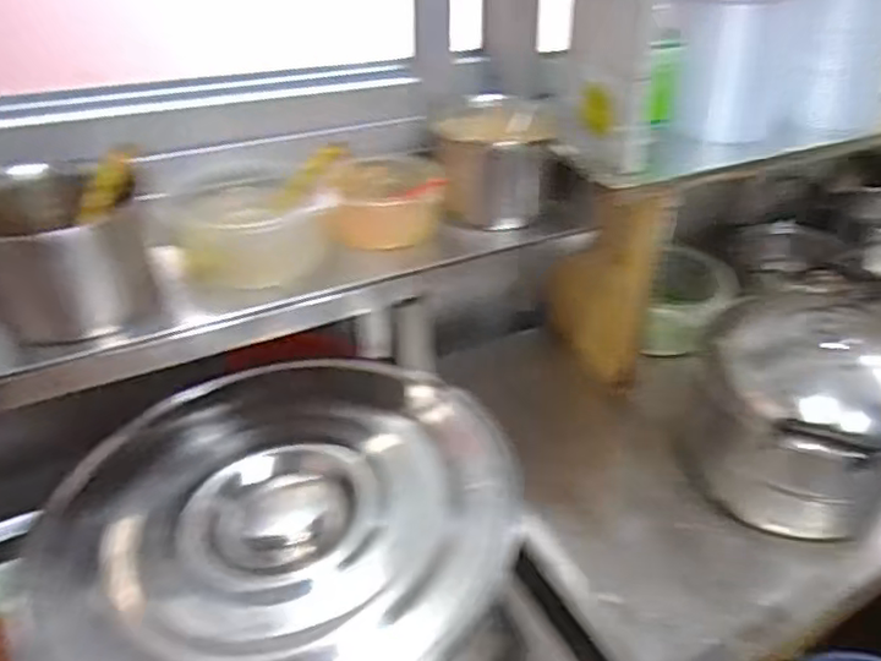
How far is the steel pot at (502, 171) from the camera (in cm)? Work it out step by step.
Edge pixels: (496, 99), (496, 230)
Real size ≈ 13.6 cm
Apparent size = 230 - 99 = 131 px
Focal length ≈ 760 px
Depth = focal length · real size / apparent size = 760 · 13.6 / 131 = 78.9 cm
